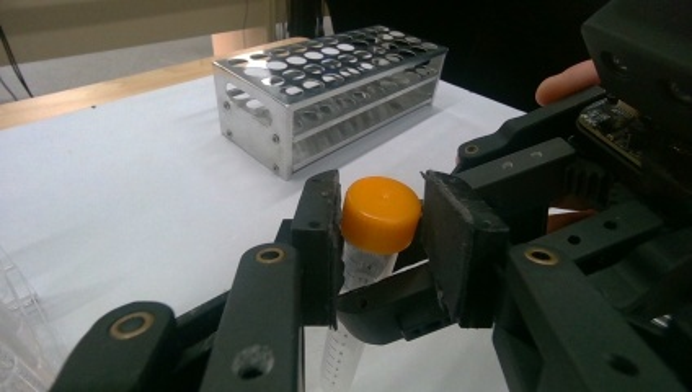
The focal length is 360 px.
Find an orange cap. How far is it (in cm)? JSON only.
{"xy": [381, 216], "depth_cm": 9.5}
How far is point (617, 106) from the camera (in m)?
0.12
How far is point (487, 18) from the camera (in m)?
0.99
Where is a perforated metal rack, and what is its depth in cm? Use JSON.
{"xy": [309, 93], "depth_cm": 28.2}
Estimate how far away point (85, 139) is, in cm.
32.7
